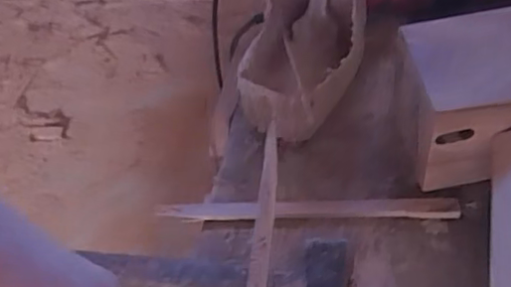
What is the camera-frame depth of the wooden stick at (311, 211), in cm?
61.4
